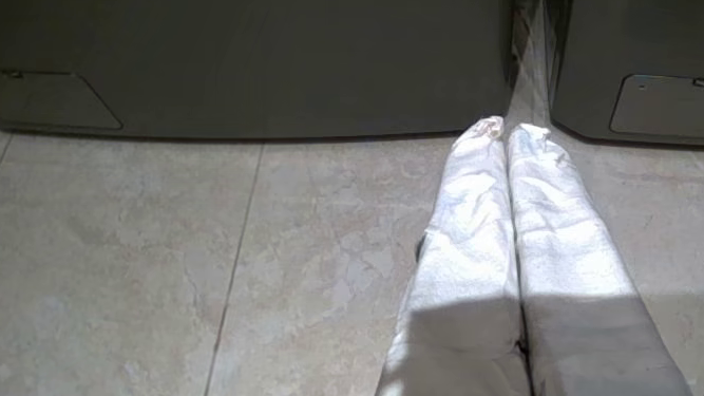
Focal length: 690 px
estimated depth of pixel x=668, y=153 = 0.810 m
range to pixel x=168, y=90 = 0.819 m
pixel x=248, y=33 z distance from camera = 0.713 m
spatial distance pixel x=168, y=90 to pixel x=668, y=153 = 0.605 m
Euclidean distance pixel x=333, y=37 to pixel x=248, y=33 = 0.085 m
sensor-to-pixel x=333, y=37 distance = 0.710 m
